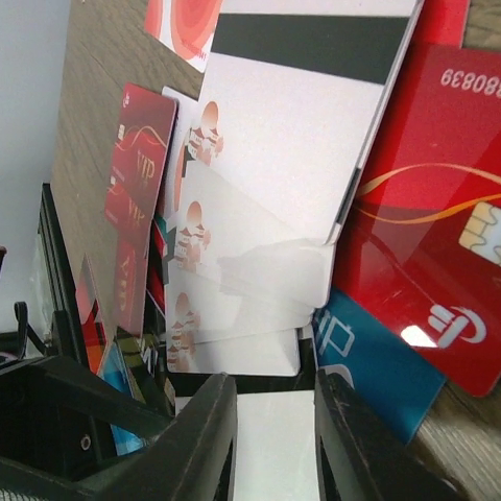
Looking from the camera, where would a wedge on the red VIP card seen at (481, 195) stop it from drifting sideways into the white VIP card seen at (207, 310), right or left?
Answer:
left
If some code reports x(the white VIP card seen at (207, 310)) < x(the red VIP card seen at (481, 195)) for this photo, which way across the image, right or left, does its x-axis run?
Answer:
right
